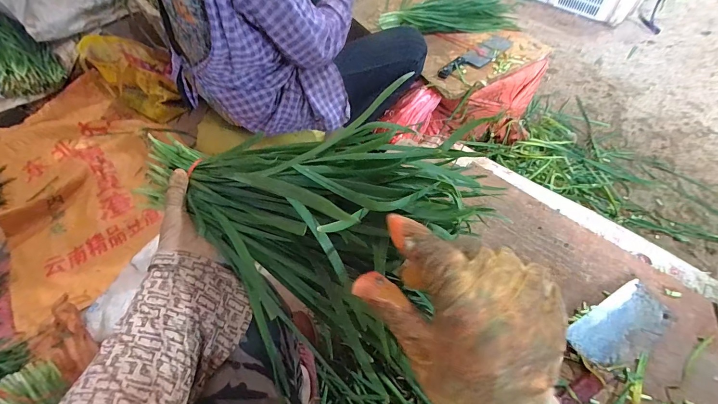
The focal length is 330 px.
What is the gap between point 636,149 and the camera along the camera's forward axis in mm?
1101

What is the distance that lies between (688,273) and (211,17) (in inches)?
38.13

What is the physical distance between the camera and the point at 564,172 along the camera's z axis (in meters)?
1.002

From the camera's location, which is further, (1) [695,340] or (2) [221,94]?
(2) [221,94]

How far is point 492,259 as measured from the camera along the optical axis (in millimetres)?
189

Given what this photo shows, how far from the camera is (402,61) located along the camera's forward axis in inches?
33.88

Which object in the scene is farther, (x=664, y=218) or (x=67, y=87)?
(x=67, y=87)

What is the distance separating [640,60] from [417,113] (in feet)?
3.864

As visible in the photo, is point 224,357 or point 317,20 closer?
point 224,357

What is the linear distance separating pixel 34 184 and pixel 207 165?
1.253 meters

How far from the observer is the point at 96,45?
1.280 meters

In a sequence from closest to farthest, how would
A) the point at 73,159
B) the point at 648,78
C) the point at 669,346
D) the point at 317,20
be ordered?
1. the point at 669,346
2. the point at 317,20
3. the point at 73,159
4. the point at 648,78

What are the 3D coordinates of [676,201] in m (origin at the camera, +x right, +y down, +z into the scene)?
(0.928, -0.002, 0.974)

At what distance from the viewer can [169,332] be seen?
31.8 cm

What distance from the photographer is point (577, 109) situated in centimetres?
121.5

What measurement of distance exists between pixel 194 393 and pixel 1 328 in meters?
0.962

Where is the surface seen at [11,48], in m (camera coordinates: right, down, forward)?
(-1.358, -0.600, 1.303)

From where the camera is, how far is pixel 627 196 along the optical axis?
3.228 ft

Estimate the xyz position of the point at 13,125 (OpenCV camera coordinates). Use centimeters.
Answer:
(-138.9, -30.9, 134.0)

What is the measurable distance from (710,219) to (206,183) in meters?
1.293

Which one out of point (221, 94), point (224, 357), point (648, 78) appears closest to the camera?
point (224, 357)

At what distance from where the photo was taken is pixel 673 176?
1.028 metres

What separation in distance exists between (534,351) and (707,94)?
5.617 feet
